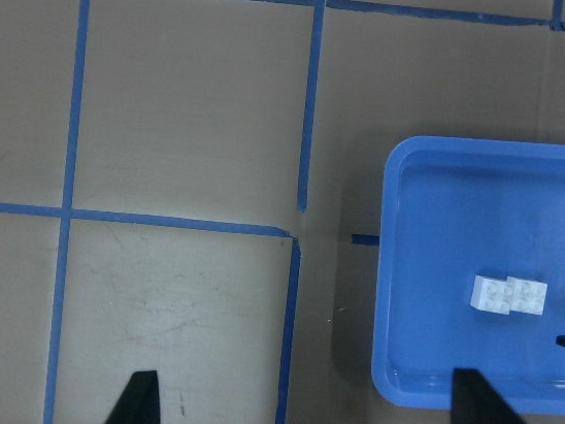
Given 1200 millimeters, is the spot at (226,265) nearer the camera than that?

Yes

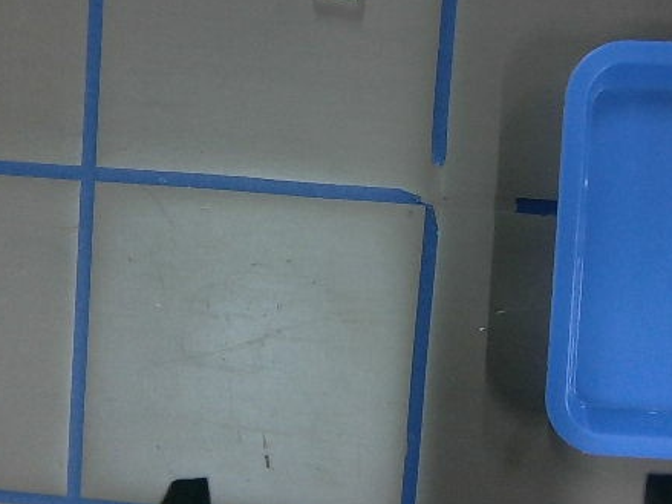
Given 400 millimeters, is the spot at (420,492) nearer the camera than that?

No

